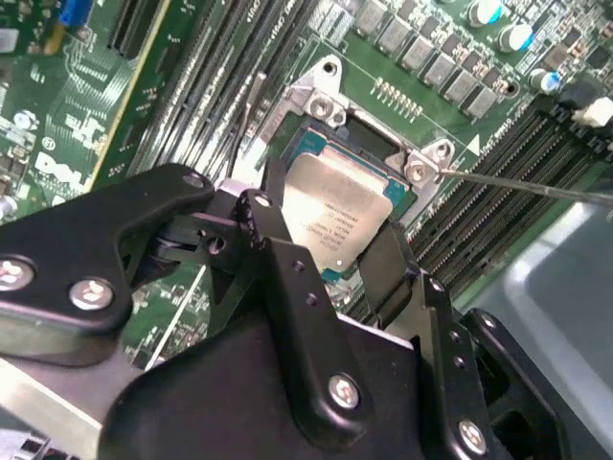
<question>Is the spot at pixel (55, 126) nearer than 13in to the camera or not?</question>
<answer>Yes.</answer>
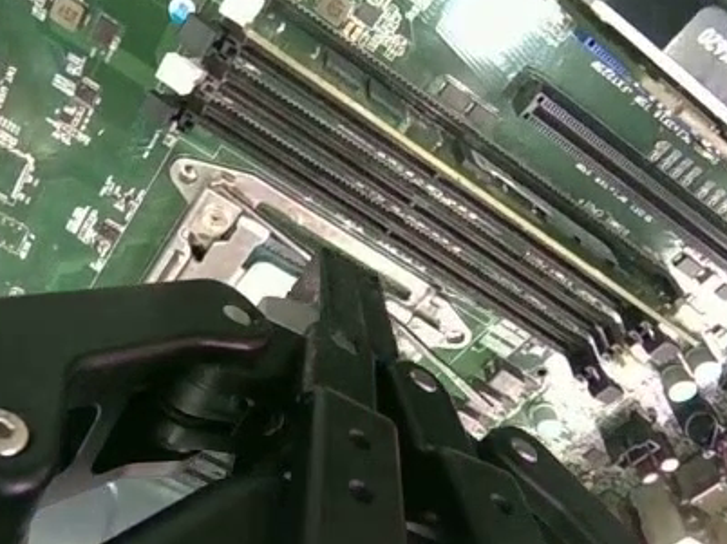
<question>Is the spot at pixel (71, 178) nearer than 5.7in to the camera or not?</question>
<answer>No.</answer>
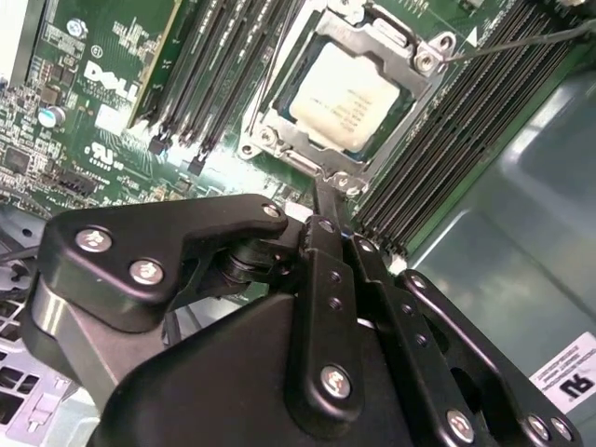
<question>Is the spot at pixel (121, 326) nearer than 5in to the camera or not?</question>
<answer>Yes.</answer>
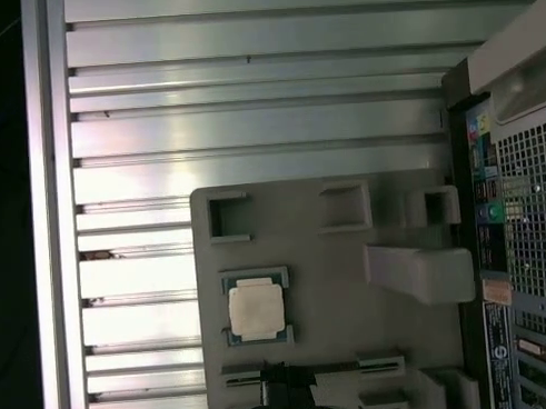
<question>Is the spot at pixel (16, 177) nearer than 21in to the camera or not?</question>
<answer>No.</answer>
